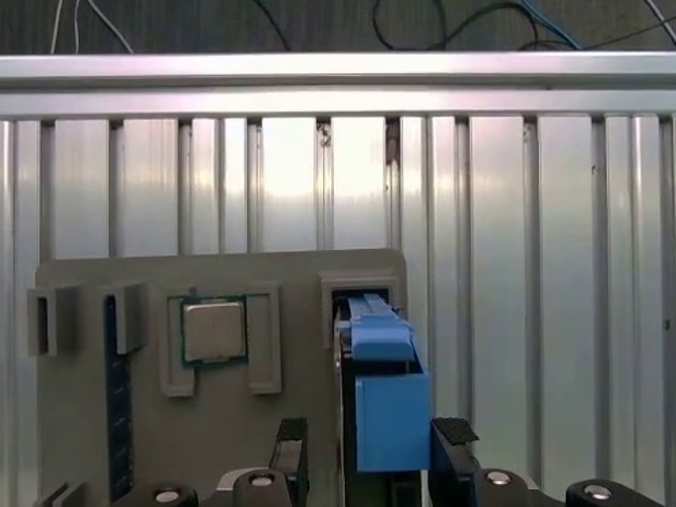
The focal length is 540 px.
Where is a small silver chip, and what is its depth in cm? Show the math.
Location: (213, 330)
Endpoints: (212, 302), (215, 361)
Apparent span = √((215 - 212)² + (361 - 302)²) = 59 px
Physical span ≈ 3.1 cm
Depth = focal length · physical span / apparent span = 540 · 3.1 / 59 = 28.4 cm
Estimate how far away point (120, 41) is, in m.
1.151
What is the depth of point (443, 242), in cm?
31.0
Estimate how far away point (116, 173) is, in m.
0.313
